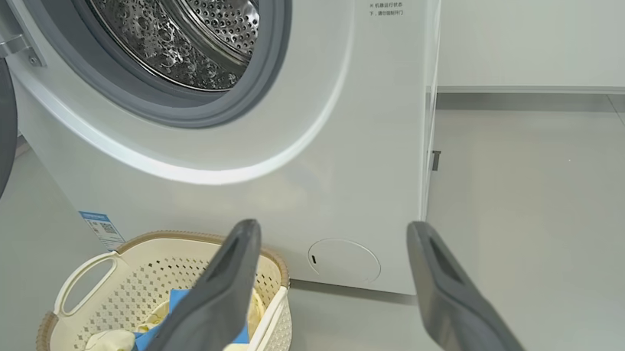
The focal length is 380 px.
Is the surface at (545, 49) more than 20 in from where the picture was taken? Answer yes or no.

yes

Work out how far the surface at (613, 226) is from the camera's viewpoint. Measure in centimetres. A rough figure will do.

62 cm

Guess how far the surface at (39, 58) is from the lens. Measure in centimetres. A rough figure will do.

46 cm

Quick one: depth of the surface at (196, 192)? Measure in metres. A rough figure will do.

0.51 m

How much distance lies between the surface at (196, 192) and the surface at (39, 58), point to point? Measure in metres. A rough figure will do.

0.24 m

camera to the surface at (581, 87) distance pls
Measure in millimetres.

878 mm

